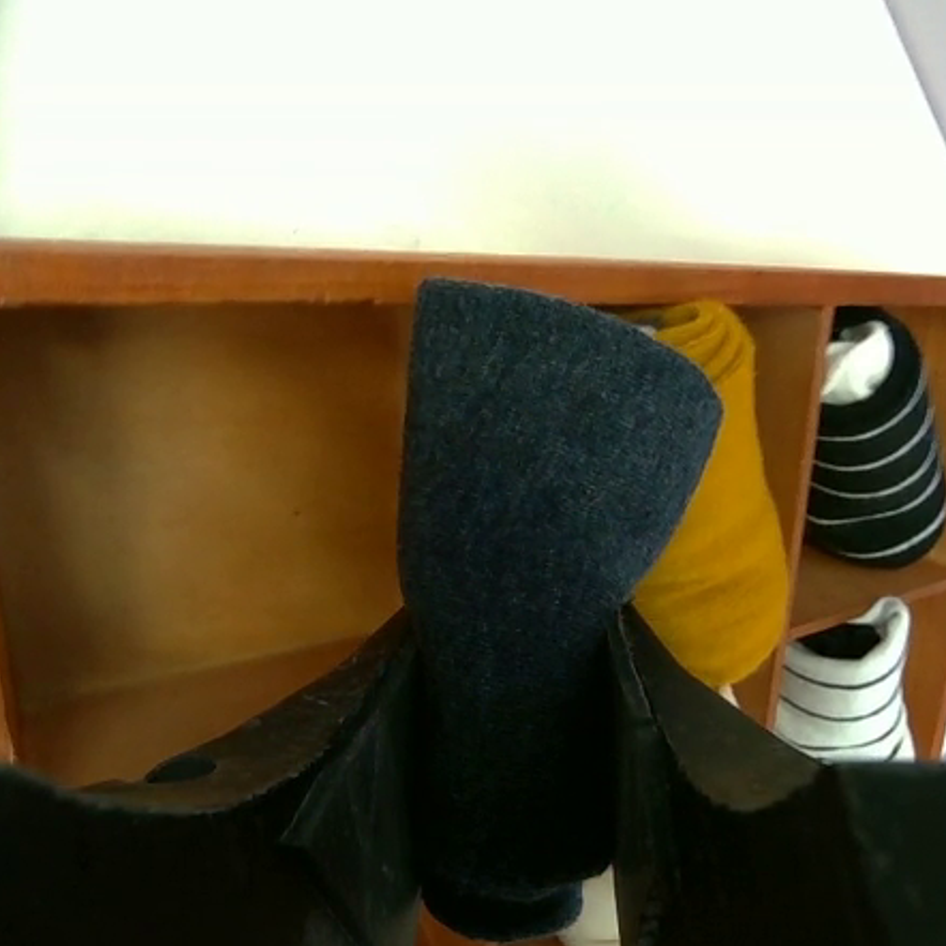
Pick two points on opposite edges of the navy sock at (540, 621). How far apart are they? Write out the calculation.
Physical size ≈ 8.8 cm
Edge pixels: (507, 938), (574, 304)
Size in pixels = √((574 - 507)² + (938 - 304)²) = 638 px
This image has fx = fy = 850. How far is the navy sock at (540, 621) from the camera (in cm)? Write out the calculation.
Distance = focal length · physical size / size in pixels = 850 · 8.8 / 638 = 11.7 cm
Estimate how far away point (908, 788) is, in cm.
3.3
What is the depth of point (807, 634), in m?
0.224
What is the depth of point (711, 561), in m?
0.170
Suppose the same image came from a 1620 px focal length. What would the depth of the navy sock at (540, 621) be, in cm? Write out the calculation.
Distance = focal length · physical size / size in pixels = 1620 · 8.8 / 638 = 22.3 cm
